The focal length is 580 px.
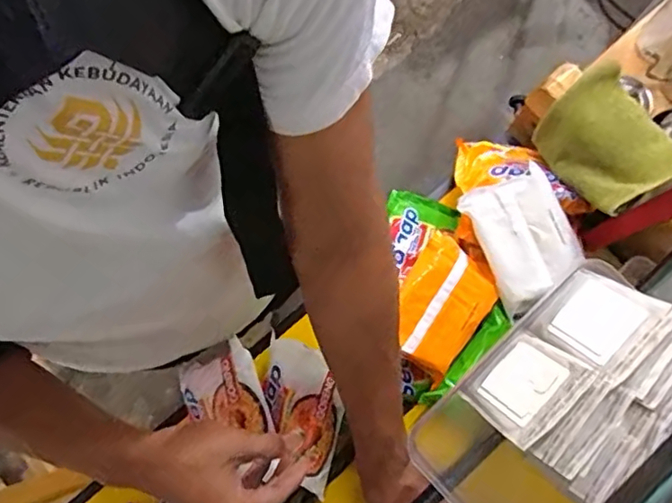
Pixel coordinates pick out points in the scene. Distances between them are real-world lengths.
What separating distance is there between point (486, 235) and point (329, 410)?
0.815ft

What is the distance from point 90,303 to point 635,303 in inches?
14.95

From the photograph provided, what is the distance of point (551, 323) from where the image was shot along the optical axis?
439mm

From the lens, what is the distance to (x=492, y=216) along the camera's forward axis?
0.620 m

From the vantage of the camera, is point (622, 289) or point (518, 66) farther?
point (518, 66)

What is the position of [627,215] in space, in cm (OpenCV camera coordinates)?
(28.6, -3.6, 56.5)

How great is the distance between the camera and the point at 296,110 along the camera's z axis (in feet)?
0.976

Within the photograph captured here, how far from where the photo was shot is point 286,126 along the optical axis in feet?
1.025

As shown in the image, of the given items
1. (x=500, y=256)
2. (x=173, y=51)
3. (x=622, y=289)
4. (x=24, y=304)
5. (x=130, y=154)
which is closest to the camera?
(x=173, y=51)

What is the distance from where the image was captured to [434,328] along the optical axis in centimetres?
60.6

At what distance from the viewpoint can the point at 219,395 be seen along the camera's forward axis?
61.0cm

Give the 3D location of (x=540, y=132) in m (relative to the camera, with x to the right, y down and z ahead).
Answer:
(0.235, -0.137, 0.664)

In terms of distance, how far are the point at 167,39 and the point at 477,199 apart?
18.00 inches

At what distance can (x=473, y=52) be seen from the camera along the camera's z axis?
5.457 ft

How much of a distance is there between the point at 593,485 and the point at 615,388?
0.215 feet

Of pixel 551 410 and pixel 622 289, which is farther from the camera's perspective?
pixel 622 289

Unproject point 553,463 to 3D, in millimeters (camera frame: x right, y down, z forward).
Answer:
(144, 140, 381)

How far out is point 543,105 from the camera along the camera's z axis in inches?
25.56

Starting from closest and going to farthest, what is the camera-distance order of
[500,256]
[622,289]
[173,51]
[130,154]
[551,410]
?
[173,51] < [130,154] < [551,410] < [622,289] < [500,256]

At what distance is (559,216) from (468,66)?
3.893 feet

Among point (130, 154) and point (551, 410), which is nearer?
point (130, 154)

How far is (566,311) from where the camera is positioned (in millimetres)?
437
